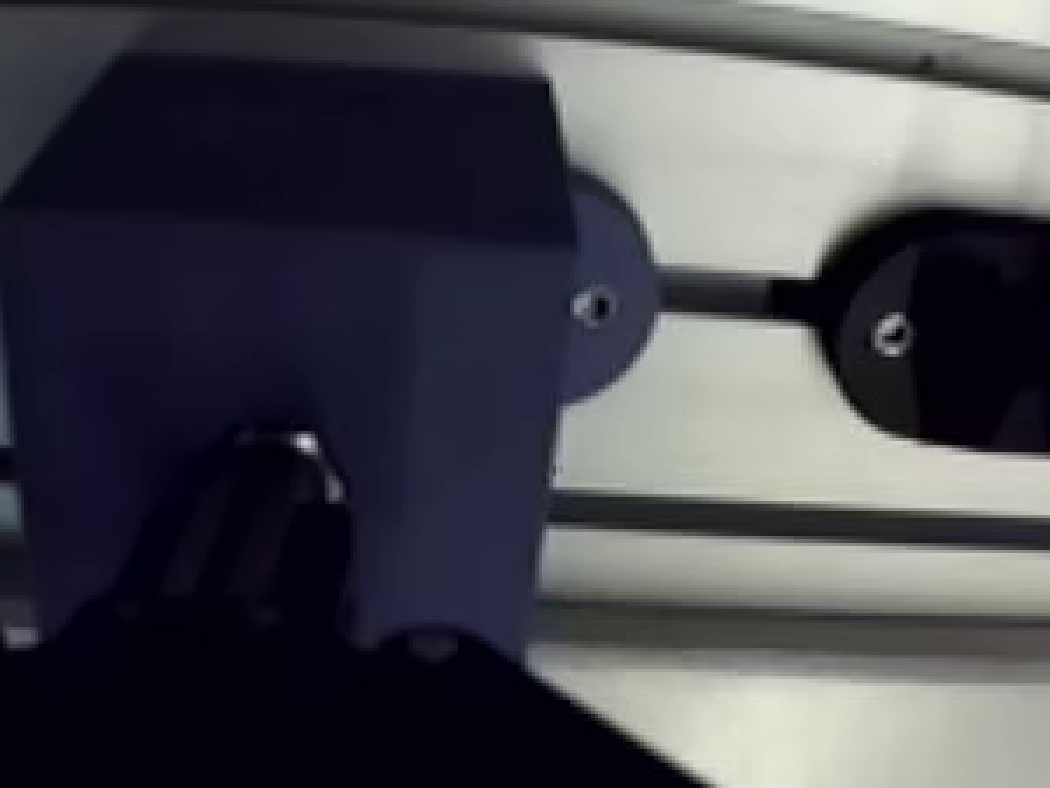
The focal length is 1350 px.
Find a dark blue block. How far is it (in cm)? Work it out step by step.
Pixel: (281, 229)
Opposite edges: (6, 336), (558, 365)
Apparent span = √((558 − 6)² + (365 − 336)²) = 553 px
Actual span ≈ 7.2 cm
Depth = focal length × actual span / apparent span = 1350 × 7.2 / 553 = 17.6 cm
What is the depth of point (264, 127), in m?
0.193
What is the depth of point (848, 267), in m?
0.238
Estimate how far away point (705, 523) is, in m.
0.275
